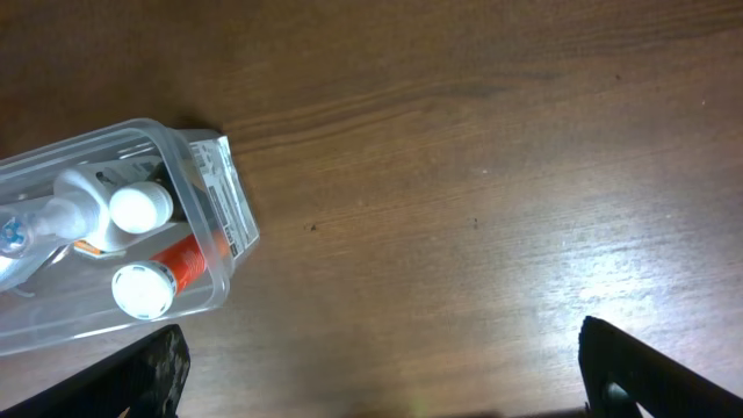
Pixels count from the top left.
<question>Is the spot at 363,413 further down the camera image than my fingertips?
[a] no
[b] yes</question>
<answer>[b] yes</answer>
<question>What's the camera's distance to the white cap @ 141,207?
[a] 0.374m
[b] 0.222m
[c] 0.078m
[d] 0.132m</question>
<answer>[b] 0.222m</answer>
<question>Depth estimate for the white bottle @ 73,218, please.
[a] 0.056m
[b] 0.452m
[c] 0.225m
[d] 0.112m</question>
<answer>[c] 0.225m</answer>
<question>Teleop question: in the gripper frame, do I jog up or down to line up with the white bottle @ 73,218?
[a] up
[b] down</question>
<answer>[b] down</answer>
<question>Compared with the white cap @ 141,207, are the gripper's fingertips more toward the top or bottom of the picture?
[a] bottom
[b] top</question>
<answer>[a] bottom</answer>
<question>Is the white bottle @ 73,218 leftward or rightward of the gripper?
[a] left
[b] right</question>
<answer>[a] left</answer>
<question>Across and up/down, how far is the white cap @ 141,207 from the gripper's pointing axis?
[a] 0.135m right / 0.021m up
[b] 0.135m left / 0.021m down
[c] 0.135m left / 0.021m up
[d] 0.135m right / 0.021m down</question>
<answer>[b] 0.135m left / 0.021m down</answer>
